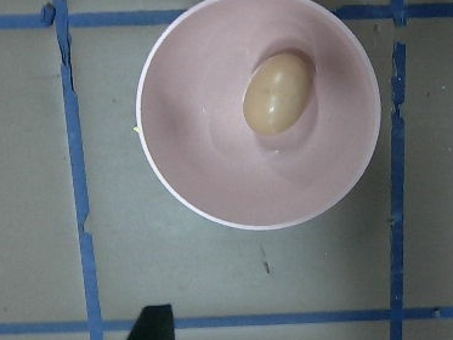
Question: Next target the tan oval egg: what gripper-frame move gets the fingertips there in millimeters? Number only. Use signs: + is left and up and forward.
Answer: [28, 47, 222]

Question: How far ahead of your fingertips is the pink bowl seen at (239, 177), counting only the way the gripper faces in millimeters? Number only.
Answer: 231

Question: teleop check: sideways distance from claw to the pink bowl in millimeters? Number only. Use signs: + is left.
Answer: 55

